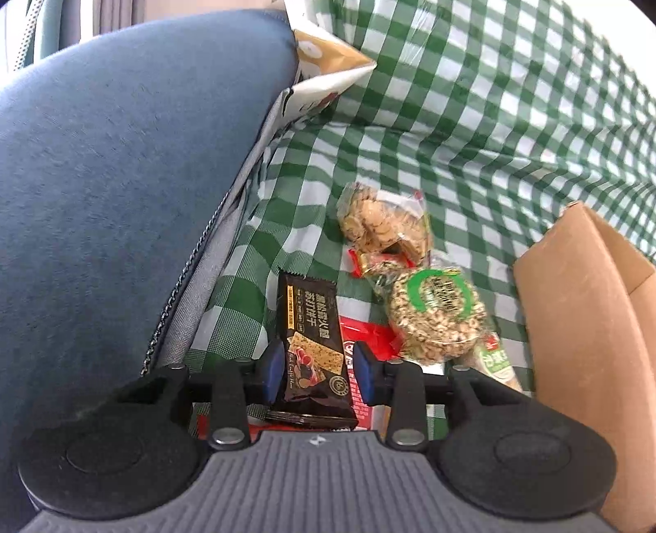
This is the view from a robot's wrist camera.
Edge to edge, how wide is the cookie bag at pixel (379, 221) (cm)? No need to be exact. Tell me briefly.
I'd put it at 6 cm.

